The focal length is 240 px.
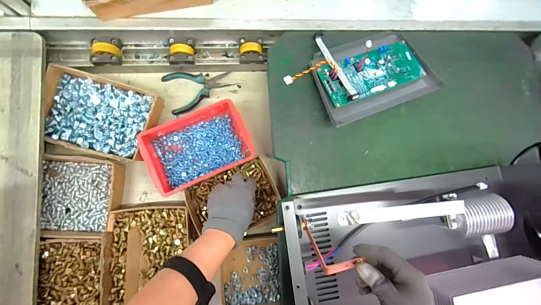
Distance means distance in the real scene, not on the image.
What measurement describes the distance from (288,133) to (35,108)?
0.461m

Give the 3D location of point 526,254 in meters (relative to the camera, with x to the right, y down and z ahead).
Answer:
(0.463, 0.183, 0.436)

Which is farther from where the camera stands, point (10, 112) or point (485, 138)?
point (485, 138)

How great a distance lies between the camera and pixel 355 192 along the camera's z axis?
46.9cm

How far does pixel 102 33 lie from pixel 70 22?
0.049 metres

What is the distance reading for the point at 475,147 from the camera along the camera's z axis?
0.508 meters

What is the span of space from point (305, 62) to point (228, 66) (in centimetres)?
17.1

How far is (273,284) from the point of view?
0.504 metres

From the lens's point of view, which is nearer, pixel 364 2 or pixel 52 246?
pixel 52 246

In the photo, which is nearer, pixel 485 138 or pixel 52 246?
pixel 52 246

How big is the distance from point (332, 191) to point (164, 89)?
1.383 feet

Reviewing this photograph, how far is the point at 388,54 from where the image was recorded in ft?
1.564

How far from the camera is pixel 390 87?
1.500 feet

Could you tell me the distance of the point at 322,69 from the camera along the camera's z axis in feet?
1.505

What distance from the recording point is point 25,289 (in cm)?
40.4

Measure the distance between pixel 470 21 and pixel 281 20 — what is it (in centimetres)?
42.9

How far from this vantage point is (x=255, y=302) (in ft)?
1.613

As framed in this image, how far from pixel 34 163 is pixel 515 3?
1083 millimetres

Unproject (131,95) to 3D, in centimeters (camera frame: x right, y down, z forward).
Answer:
(-28.7, -11.8, 50.0)

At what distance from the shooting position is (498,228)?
394 millimetres

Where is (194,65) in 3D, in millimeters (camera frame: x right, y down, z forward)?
(-163, -188, 522)
